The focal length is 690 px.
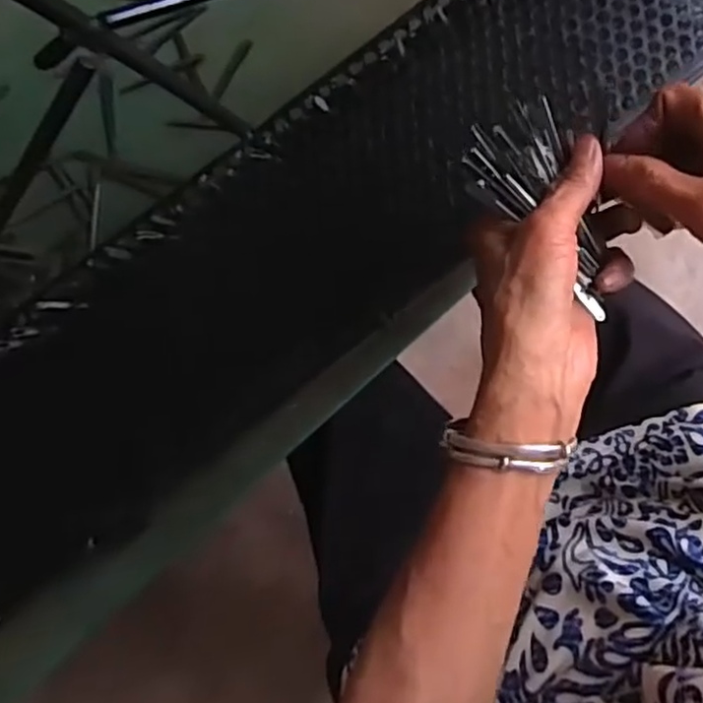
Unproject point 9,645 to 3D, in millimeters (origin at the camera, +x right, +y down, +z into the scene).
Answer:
(-194, 168, 509)

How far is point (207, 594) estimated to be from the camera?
3.625 ft

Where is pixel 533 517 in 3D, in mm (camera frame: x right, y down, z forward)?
(85, 72, 315)

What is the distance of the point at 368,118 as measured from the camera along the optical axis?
42.0cm

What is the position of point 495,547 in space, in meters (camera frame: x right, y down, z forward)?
(0.067, 0.083, 0.314)

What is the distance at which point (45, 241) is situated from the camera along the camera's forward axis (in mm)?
542

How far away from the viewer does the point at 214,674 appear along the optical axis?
3.785 feet

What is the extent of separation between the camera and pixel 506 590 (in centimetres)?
32.1

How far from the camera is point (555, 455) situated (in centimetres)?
30.3

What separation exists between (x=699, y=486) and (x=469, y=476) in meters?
0.211

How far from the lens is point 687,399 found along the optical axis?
461 millimetres

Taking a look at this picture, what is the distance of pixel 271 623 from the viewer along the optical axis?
1137 millimetres

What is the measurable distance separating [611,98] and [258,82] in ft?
0.858

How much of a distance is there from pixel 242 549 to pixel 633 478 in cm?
73.3

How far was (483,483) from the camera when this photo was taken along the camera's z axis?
12.16 inches
